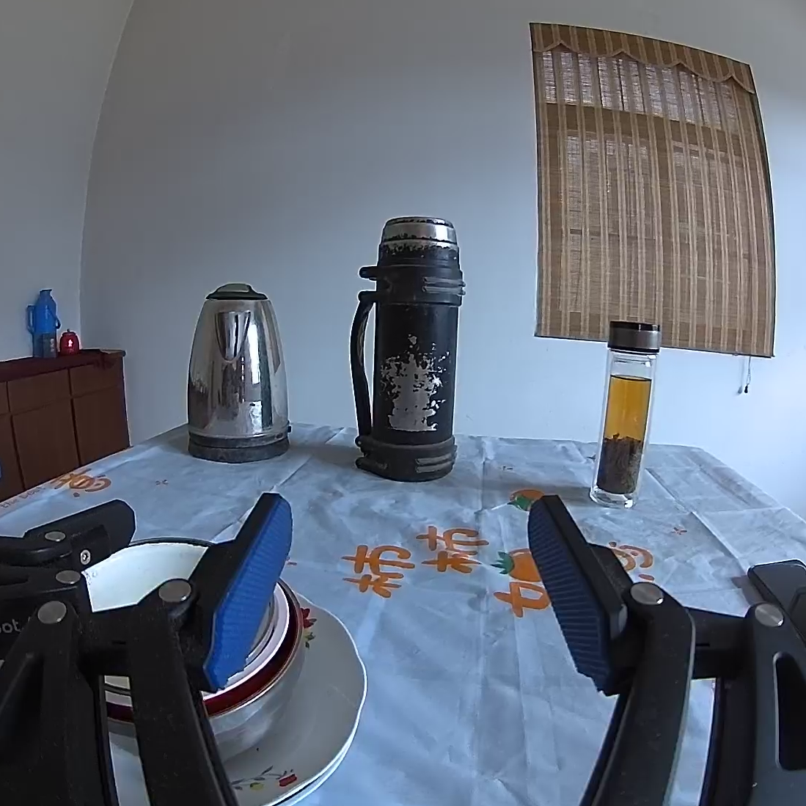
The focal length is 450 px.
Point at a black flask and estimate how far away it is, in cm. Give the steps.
Pixel: (404, 440)
Endpoints: (350, 345), (456, 351)
Size in pixels = sqrt((456 - 350)^2 + (351 - 345)^2) = 106 px
Physical size: about 14.1 cm
Distance from the camera = focal length * physical size / size in pixels = 450 * 14.1 / 106 = 59.9 cm
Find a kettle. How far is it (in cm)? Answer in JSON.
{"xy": [237, 386], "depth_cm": 59.9}
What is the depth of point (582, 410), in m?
1.78
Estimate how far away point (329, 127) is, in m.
1.77
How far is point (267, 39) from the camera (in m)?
1.75
